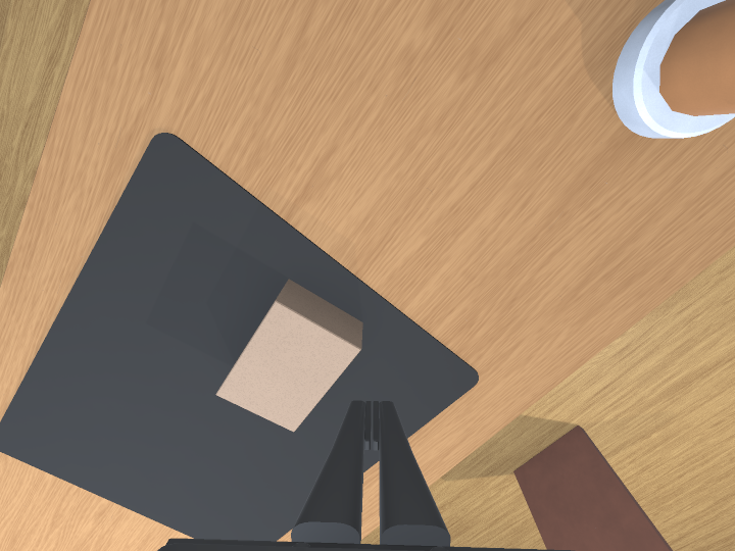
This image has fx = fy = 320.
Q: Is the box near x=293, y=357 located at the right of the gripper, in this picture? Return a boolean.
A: false
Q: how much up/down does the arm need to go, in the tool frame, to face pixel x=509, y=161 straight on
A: up: 9.3 cm
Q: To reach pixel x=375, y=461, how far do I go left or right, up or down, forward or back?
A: right: 0.3 cm, down: 24.4 cm and forward: 16.1 cm
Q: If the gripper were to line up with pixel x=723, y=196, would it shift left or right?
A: right
